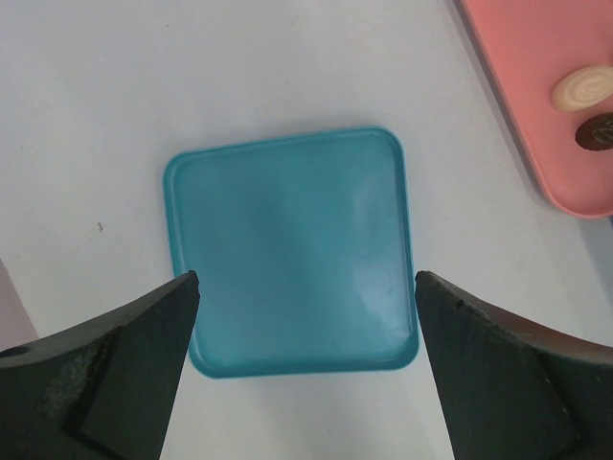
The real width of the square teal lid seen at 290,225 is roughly 19 centimetres.
